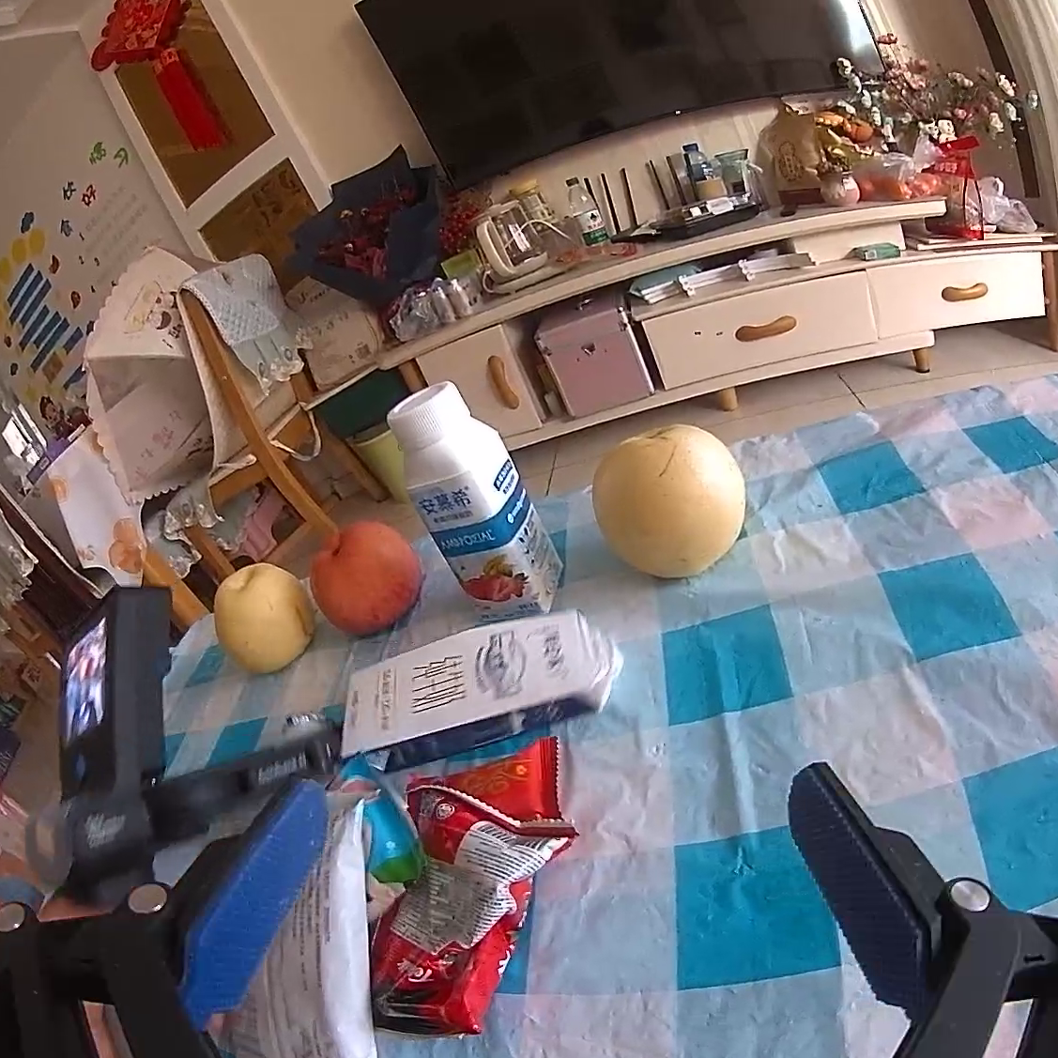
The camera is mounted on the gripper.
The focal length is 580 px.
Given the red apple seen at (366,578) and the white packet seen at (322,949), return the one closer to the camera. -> white packet
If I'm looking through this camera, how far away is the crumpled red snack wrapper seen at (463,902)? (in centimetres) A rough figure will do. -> 19
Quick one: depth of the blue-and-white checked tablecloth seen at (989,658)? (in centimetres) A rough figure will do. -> 19
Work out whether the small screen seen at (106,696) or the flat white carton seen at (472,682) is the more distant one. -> flat white carton
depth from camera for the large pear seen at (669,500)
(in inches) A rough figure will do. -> 10
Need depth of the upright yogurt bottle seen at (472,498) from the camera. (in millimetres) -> 281
